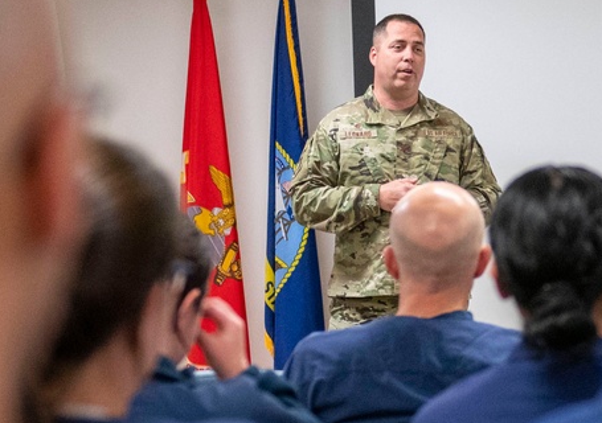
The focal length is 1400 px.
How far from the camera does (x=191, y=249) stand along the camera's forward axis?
88.3 inches

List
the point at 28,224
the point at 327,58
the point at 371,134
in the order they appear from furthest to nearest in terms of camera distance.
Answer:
the point at 327,58, the point at 371,134, the point at 28,224

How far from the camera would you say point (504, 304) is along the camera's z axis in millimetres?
6343

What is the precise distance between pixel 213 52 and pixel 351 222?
180 cm

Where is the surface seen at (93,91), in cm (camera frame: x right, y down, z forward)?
(-10, -6, 67)

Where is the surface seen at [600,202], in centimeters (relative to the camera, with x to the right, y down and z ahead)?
(50, -1, 232)

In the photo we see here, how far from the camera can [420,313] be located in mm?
2896

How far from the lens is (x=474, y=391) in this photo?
2.09 metres

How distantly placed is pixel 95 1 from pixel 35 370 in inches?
235

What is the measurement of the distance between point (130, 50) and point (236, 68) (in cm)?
58

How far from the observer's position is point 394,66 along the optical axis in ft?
17.8

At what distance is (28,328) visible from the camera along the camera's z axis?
617 mm

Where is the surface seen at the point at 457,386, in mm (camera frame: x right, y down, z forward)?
(240, 269, 2141)

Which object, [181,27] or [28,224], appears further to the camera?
[181,27]

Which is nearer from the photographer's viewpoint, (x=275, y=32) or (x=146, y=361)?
(x=146, y=361)

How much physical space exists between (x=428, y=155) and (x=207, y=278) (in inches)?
129

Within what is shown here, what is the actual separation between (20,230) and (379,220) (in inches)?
193

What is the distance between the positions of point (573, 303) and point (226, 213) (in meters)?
4.68

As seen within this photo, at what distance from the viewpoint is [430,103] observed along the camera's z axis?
18.3 ft

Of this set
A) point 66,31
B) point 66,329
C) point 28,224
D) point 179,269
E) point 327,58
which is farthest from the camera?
point 327,58

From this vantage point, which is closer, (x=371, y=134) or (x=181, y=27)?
(x=371, y=134)

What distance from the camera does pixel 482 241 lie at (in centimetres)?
298

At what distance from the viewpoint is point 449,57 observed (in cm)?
645
